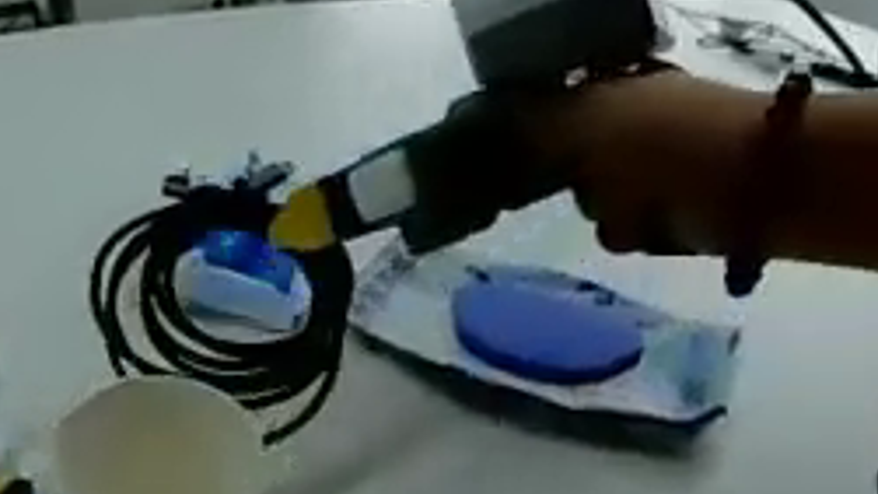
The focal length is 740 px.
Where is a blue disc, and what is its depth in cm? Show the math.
Position in the image: (536, 324)
Endpoints: (455, 325), (640, 336)
Size in pixels = sqrt((640 - 455)**2 + (336 - 325)**2) = 185 px
Physical size ~ 10.4 cm
Distance = focal length * physical size / size in pixels = 740 * 10.4 / 185 = 41.6 cm
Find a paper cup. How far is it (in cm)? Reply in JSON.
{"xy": [162, 464], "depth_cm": 21.3}
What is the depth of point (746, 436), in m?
0.340
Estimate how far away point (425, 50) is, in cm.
95.1
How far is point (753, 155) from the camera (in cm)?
20.4
